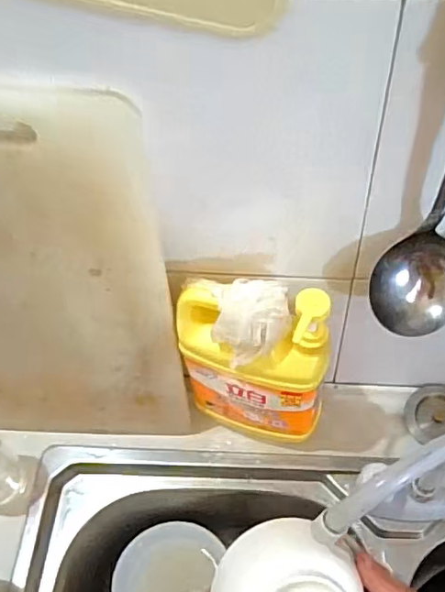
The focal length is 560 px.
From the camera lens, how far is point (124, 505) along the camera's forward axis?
0.660 metres

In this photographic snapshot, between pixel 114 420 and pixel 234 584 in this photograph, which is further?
pixel 114 420

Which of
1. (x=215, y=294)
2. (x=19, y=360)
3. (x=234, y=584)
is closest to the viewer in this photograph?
(x=234, y=584)

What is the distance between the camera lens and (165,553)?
0.701 metres

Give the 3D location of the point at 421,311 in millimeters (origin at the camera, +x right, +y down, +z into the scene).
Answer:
(178, 15, 488)

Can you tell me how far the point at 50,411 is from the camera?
25.62 inches

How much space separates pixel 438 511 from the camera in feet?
1.848

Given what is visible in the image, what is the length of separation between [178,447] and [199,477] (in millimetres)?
52

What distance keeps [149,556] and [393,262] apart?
19.22 inches

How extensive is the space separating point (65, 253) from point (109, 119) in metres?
0.133

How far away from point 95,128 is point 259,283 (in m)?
0.177

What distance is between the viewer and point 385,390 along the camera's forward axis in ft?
2.258

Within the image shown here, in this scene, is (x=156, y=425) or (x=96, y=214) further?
(x=156, y=425)

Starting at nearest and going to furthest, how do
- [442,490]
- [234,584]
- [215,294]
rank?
[234,584] → [215,294] → [442,490]

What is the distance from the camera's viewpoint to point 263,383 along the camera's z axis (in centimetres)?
53.8

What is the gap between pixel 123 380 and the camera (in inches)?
24.05

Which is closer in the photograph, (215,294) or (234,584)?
(234,584)

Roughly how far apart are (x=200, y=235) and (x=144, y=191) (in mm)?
92

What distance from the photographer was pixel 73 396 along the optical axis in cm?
64.6

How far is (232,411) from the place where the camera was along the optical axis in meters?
0.623

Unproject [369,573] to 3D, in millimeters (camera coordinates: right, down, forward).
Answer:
(122, 231, 428)

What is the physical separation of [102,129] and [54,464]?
0.409 metres

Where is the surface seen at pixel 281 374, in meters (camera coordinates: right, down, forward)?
(0.056, 0.076, 0.525)
